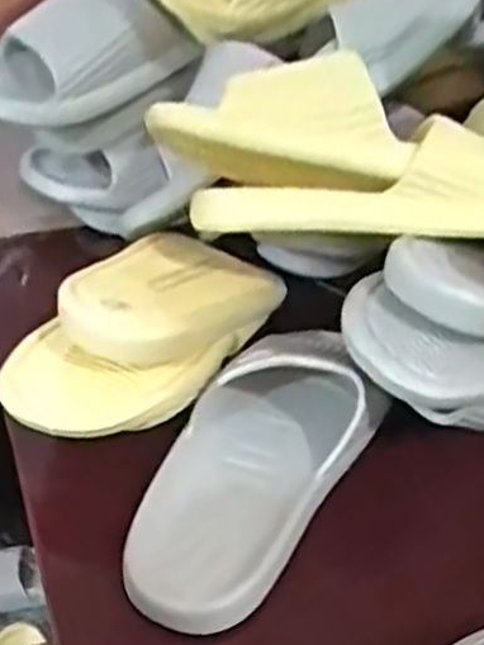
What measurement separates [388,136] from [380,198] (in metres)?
0.034

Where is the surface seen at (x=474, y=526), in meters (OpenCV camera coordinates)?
(0.149, 0.130, 0.521)

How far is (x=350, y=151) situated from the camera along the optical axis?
0.511m

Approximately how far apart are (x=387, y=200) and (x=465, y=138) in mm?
55

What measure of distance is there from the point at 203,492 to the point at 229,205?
0.571 feet

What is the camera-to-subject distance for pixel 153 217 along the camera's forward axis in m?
0.603

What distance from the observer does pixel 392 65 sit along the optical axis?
634 millimetres

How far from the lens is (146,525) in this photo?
44.6 cm

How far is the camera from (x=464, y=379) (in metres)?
0.476

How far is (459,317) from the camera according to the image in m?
0.491

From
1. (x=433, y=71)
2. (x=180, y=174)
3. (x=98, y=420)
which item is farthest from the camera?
(x=433, y=71)

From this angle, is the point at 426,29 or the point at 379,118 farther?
the point at 426,29

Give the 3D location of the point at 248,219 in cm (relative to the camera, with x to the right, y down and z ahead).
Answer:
(0.4, -5.8, 52.1)

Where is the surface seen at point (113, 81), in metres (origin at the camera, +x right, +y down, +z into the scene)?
(-0.094, -0.170, 0.652)

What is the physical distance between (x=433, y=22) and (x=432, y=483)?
1.063 ft

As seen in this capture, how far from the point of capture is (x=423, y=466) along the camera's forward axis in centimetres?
54.6

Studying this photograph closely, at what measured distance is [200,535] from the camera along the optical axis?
44.7cm

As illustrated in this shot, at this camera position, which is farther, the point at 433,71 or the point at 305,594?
the point at 433,71

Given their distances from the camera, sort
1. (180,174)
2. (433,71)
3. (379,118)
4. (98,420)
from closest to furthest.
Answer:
(98,420) → (379,118) → (180,174) → (433,71)

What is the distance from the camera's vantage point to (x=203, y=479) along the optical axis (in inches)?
18.79

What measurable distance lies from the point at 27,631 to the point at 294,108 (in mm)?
940

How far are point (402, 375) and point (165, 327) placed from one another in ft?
0.430

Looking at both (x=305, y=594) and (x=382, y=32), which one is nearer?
(x=305, y=594)
